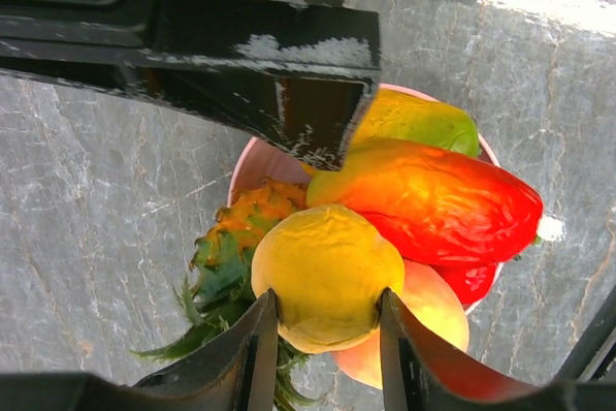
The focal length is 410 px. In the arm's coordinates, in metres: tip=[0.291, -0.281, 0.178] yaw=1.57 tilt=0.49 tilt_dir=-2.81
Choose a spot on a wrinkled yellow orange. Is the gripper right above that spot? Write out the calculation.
Wrinkled yellow orange: at (326, 262)
Going straight down, the gripper lands at: (331, 300)
Offset right in the image ≈ -0.001 m
Offset up in the image ≈ 0.015 m
Image right, in the arm's axes = (cos(yaw), sin(yaw)) = (cos(1.57), sin(1.57)) = (0.001, 1.000)
Image up, in the arm's axes = (-sin(yaw), cos(yaw)) = (-1.000, 0.001)
Move = offset right × image right + offset up × image up = -0.001 × (0.001, 1.000) + 0.015 × (-1.000, 0.001) = (-0.015, -0.001) m
Target = tip + move = (0.291, -0.281) + (-0.015, -0.001) = (0.276, -0.282) m
Distance to move = √((-0.015)² + (-0.001)²) = 0.015 m
Lined up (within 0.02 m)? 0.015 < 0.02, so yes
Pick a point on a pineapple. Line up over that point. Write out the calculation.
Pineapple: at (221, 294)
Going straight down, the gripper lands at: (331, 300)
Offset right in the image ≈ -0.069 m
Offset up in the image ≈ -0.031 m
Image right, in the arm's axes = (cos(yaw), sin(yaw)) = (cos(1.57), sin(1.57)) = (0.001, 1.000)
Image up, in the arm's axes = (-sin(yaw), cos(yaw)) = (-1.000, 0.001)
Move = offset right × image right + offset up × image up = -0.069 × (0.001, 1.000) + (-0.031) × (-1.000, 0.001) = (0.031, -0.069) m
Target = tip + move = (0.291, -0.281) + (0.031, -0.069) = (0.322, -0.350) m
Distance to move = √(0.031² + (-0.069)²) = 0.076 m
Lined up already (within 0.02 m)? 0.076 ≥ 0.02, so no
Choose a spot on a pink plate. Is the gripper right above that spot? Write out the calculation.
Pink plate: at (262, 160)
Going straight down, the gripper lands at: (331, 300)
Offset right in the image ≈ -0.075 m
Offset up in the image ≈ 0.021 m
Image right, in the arm's axes = (cos(yaw), sin(yaw)) = (cos(1.57), sin(1.57)) = (0.001, 1.000)
Image up, in the arm's axes = (-sin(yaw), cos(yaw)) = (-1.000, 0.001)
Move = offset right × image right + offset up × image up = -0.075 × (0.001, 1.000) + 0.021 × (-1.000, 0.001) = (-0.021, -0.075) m
Target = tip + move = (0.291, -0.281) + (-0.021, -0.075) = (0.270, -0.356) m
Distance to move = √((-0.021)² + (-0.075)²) = 0.078 m
Lined up (within 0.02 m)? 0.078 ≥ 0.02, so no
